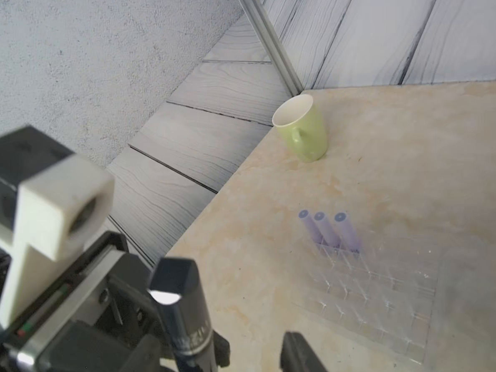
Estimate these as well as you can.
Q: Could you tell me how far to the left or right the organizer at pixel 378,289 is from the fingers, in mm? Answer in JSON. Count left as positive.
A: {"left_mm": -186}
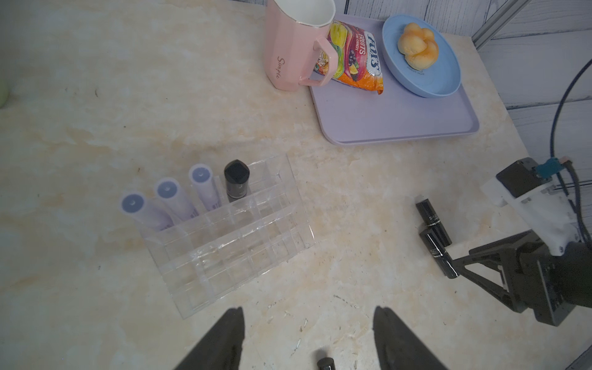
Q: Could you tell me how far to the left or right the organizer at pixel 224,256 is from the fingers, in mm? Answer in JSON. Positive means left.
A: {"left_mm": 89}
